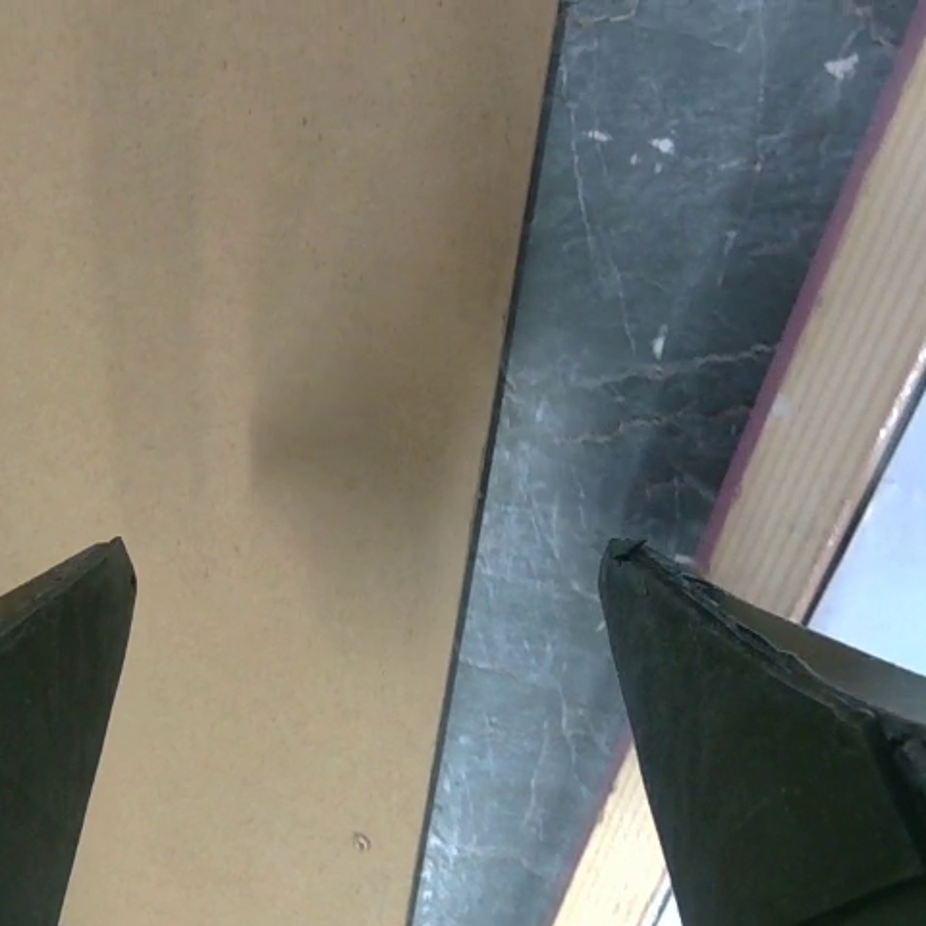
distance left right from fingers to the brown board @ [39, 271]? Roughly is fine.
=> Something like 7 centimetres to the left.
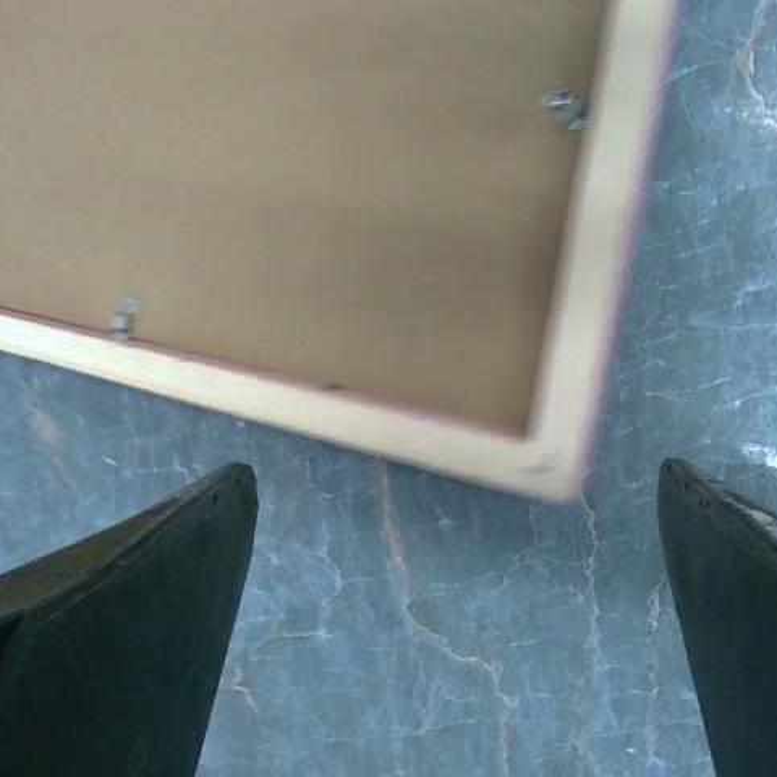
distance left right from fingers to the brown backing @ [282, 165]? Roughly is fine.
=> Something like 6 centimetres to the left.
